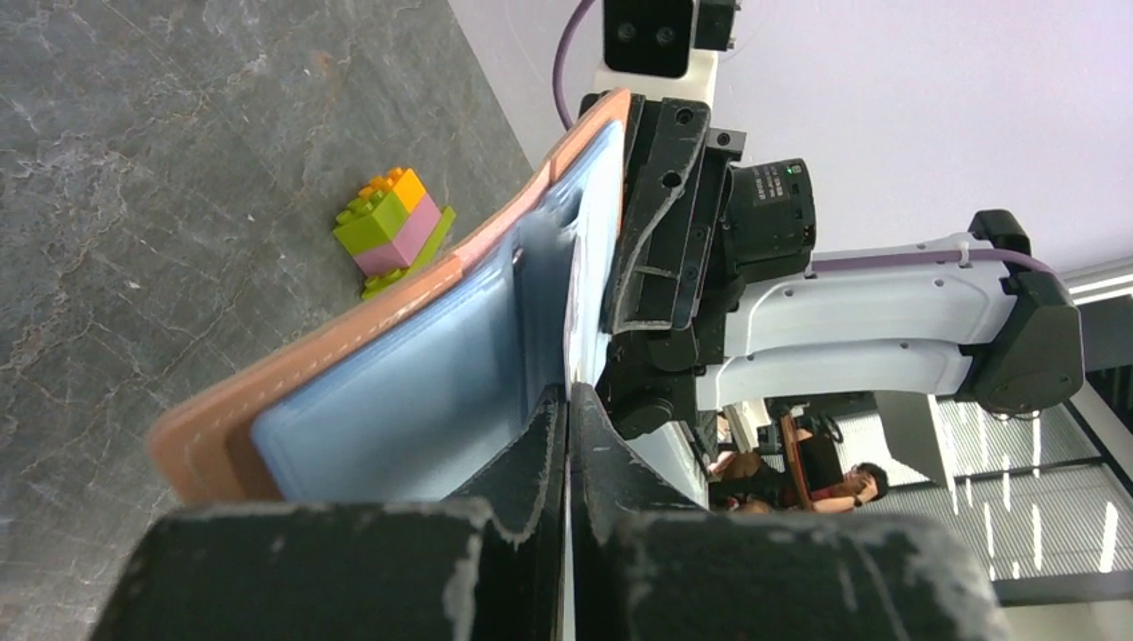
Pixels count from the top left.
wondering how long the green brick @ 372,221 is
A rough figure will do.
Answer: I'd guess 43 millimeters.
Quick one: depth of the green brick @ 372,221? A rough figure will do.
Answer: It's roughly 332 millimeters from the lens.
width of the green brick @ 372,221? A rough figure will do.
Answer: 27 millimeters wide.
